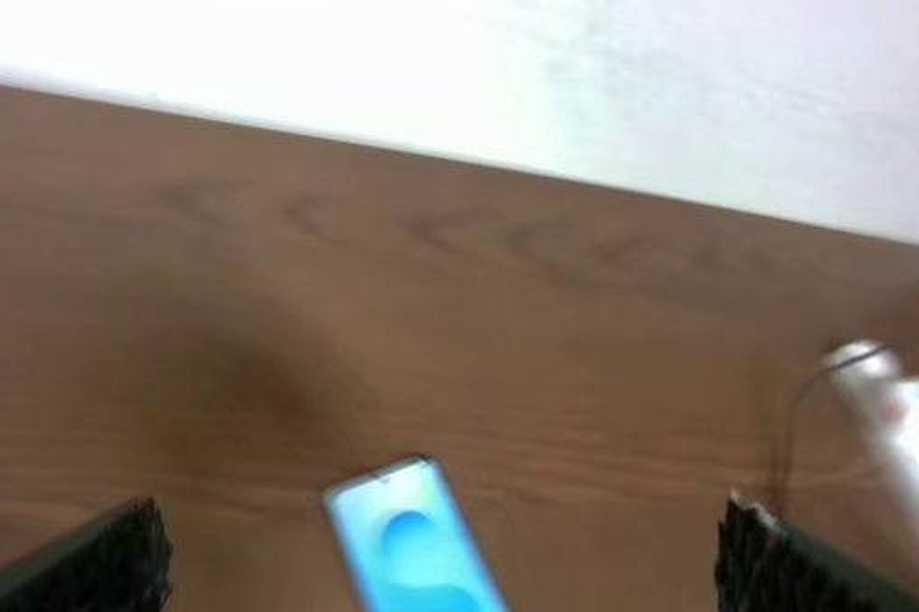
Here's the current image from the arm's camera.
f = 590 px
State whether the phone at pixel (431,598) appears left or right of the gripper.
Left.
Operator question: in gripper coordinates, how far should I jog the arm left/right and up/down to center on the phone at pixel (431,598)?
Left: 1.3 cm and down: 21.8 cm.
